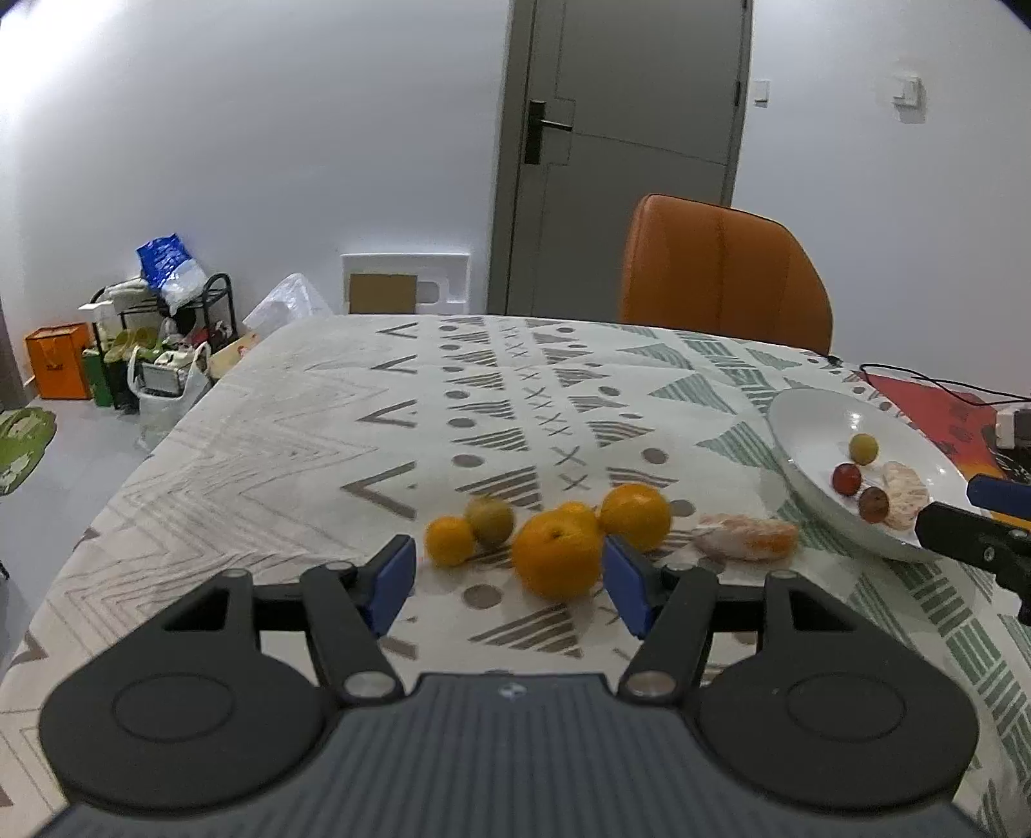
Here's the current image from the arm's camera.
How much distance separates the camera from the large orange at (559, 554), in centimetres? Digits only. 20.2
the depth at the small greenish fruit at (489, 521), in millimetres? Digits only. 233
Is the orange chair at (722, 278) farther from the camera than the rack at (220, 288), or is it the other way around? rack
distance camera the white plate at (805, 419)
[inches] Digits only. 13.4
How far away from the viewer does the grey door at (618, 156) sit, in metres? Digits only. 1.449
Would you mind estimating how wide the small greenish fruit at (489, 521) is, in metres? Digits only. 0.023
